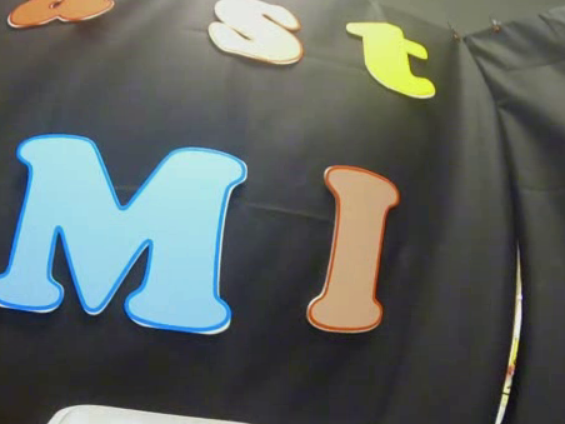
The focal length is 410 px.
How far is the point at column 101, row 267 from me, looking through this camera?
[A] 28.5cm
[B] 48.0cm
[B] 48.0cm
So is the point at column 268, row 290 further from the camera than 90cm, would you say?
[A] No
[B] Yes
[A] No
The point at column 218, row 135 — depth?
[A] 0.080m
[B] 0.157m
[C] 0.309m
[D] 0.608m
[D] 0.608m
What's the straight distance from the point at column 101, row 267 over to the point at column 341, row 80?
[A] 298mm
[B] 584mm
[B] 584mm
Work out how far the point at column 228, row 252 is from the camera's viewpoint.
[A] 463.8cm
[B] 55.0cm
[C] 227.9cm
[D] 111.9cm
[B] 55.0cm
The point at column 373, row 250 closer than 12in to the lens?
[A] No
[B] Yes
[A] No
